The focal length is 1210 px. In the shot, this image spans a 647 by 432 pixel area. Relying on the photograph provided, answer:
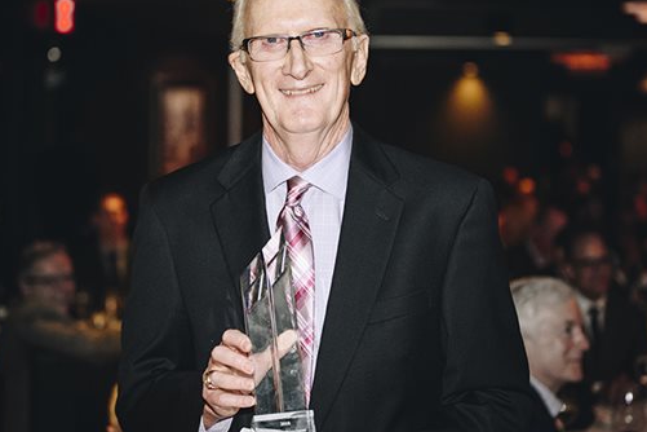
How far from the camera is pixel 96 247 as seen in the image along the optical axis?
9321 millimetres

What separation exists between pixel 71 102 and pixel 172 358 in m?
12.6

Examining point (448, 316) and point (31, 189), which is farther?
point (31, 189)

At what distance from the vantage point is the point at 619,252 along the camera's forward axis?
1023 centimetres

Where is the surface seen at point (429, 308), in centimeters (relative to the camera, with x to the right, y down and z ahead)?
(15, 13, 175)

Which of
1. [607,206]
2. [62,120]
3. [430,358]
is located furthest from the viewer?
[607,206]

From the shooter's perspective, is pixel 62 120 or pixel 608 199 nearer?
pixel 62 120

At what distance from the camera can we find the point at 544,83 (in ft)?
56.0

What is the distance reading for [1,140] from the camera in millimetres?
11181

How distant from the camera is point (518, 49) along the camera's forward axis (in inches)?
622

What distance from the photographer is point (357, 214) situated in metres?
1.77

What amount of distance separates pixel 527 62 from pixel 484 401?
15116mm

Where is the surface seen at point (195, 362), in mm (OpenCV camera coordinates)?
(-192, 220, 1820)

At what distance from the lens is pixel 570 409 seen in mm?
4642

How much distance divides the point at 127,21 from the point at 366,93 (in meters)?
4.50

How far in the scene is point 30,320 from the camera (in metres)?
5.59

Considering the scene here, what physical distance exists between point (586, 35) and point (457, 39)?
62.6 inches

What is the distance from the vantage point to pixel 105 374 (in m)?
5.34

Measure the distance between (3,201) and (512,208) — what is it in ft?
16.5

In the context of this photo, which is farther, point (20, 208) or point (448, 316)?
point (20, 208)

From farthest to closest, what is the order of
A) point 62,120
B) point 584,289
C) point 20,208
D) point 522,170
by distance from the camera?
point 522,170 → point 62,120 → point 20,208 → point 584,289

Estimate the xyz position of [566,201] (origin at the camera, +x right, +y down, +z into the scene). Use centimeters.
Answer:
(295, -18, 1479)

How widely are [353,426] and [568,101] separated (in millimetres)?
21106
